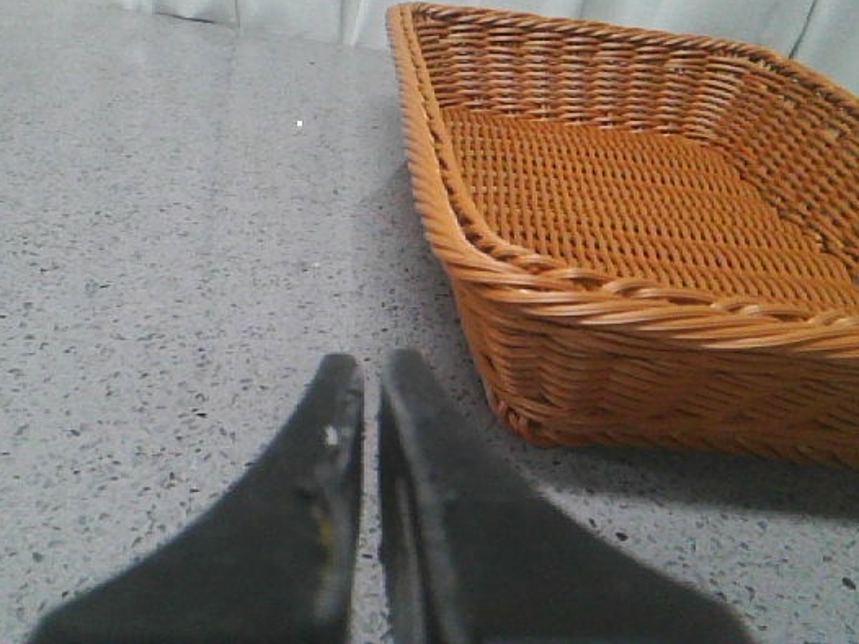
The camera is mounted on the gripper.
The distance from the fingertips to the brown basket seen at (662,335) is 94 mm.
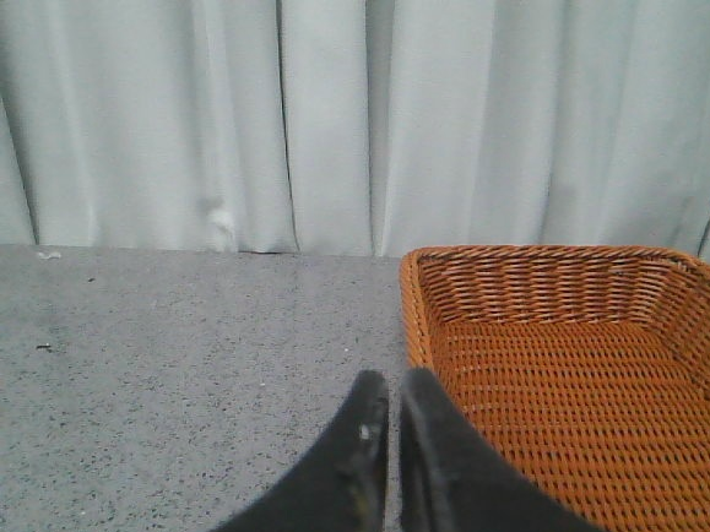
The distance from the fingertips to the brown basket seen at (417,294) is 296 mm.
